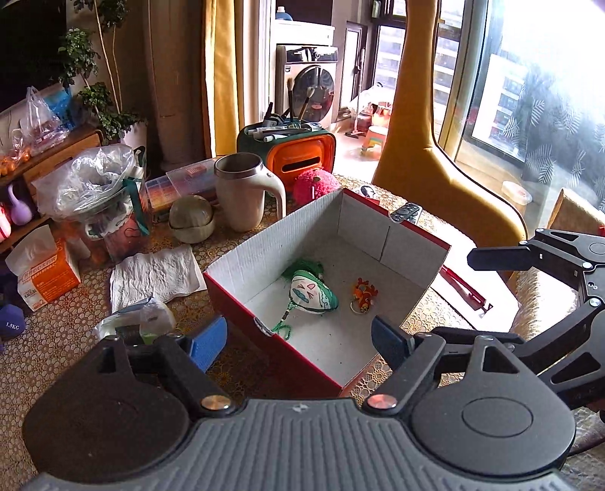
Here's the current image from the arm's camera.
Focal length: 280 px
The estimated depth of pixel (470, 74) from the camera is 790 millimeters.
The estimated depth of pixel (280, 175) from the camera is 573 millimeters.
The estimated depth of pixel (190, 56) from the camera is 1217 millimeters.
The estimated depth of pixel (351, 110) from the camera is 2506 millimeters.
The estimated depth of pixel (92, 189) from the camera is 362 millimeters.
